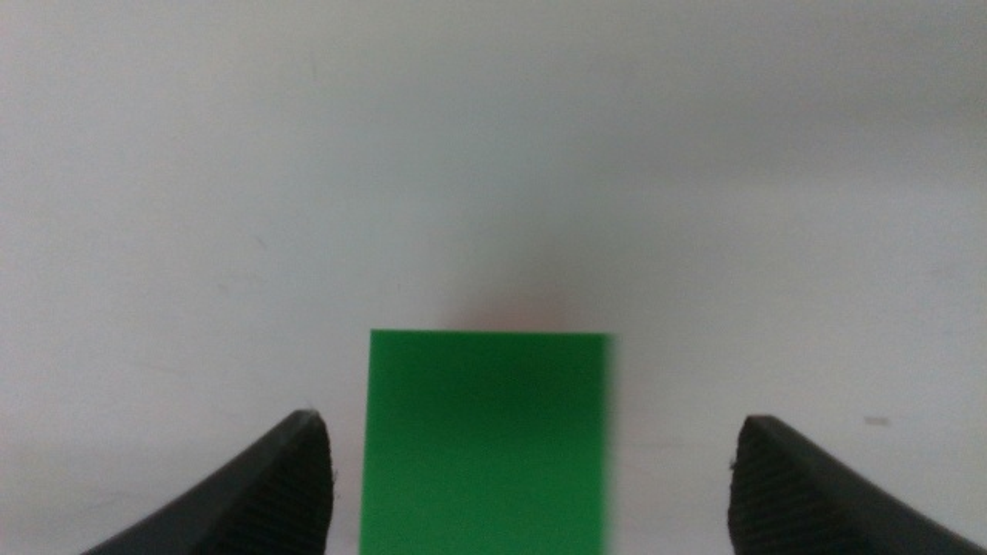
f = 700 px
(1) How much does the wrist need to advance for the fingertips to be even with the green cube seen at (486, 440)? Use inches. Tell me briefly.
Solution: About 0.8 inches, forward only.
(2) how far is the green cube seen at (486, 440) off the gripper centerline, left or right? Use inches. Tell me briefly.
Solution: Approximately 0.3 inches to the left.
